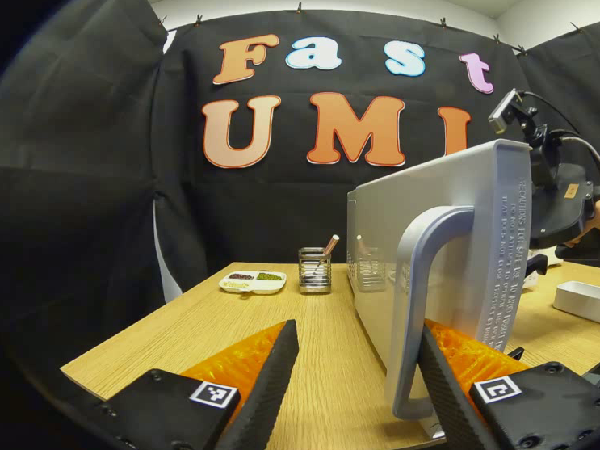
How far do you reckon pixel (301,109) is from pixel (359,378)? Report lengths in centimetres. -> approximately 96.1 centimetres
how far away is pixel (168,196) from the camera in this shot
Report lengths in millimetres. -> approximately 948 millimetres
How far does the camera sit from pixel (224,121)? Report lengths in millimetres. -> approximately 912 millimetres
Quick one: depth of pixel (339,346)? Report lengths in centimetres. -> approximately 32.8 centimetres
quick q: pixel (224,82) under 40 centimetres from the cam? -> nope
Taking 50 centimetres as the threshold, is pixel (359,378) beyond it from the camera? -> nope
